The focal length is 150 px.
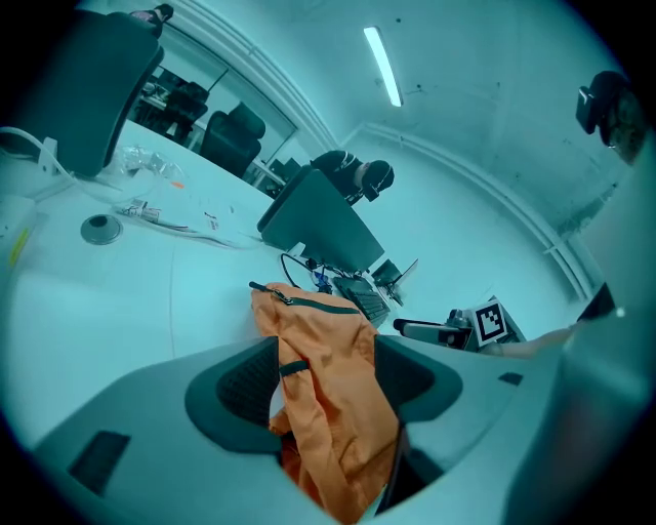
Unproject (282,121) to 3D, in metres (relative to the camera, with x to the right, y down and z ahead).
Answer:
(-0.914, -2.897, 2.446)

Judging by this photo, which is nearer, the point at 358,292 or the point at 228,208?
the point at 228,208

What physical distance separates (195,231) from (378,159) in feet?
11.07

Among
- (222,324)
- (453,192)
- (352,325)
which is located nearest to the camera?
(222,324)

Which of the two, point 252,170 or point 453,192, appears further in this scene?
point 252,170

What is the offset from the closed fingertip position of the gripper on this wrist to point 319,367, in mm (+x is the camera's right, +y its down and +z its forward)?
(-16, 53, 30)

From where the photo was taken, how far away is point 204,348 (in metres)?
0.14

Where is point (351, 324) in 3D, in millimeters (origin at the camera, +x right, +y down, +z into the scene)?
(41, 107, 256)

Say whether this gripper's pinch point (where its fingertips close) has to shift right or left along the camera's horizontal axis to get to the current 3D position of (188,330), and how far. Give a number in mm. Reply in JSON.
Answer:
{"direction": "left", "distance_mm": 167}

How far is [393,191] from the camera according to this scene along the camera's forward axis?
2.42 m

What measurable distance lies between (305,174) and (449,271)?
2.29m

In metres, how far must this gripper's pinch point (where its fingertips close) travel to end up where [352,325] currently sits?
0.16

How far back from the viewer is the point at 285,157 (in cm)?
292.4

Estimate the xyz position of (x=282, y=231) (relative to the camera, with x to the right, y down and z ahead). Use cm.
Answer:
(-12.8, -9.1, 42.7)

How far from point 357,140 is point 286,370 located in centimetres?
415.2

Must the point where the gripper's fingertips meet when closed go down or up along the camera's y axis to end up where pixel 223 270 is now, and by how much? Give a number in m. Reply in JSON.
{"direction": "up", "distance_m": 0.041}

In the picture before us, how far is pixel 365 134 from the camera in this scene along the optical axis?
2917mm

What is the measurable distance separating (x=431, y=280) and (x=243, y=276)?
7.544 ft

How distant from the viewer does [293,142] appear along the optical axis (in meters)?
2.80

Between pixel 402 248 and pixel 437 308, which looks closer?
pixel 437 308

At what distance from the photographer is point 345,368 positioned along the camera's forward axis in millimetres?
199

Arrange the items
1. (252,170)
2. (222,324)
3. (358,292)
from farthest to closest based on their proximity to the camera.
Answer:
(252,170), (358,292), (222,324)

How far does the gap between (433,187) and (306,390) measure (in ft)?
9.66

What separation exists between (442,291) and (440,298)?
102 mm

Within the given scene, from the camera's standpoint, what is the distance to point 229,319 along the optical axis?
0.19 metres

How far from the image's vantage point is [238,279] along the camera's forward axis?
0.26 meters

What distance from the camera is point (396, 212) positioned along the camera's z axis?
233.8cm
